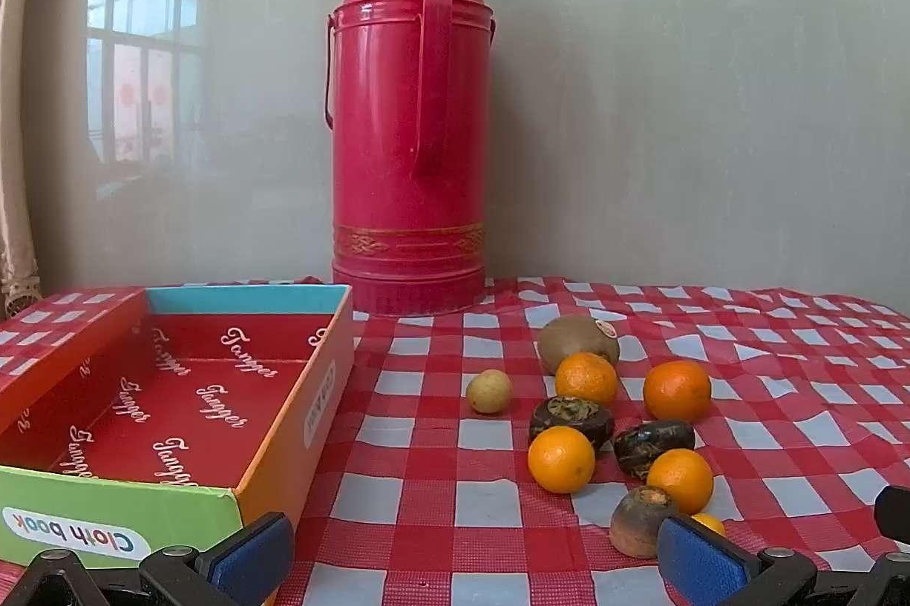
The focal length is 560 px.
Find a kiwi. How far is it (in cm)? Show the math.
Position in the image: (566, 335)
Opposite edges: (538, 348), (615, 335)
Size in pixels = √((615 - 538)² + (348 - 335)²) = 78 px
True size ≈ 5.2 cm
Distance from the camera = focal length · true size / size in pixels = 560 · 5.2 / 78 = 37.3 cm
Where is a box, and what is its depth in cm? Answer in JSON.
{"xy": [179, 419], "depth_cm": 29.8}
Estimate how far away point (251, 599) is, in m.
0.104
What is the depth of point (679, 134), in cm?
55.4
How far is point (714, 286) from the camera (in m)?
0.629
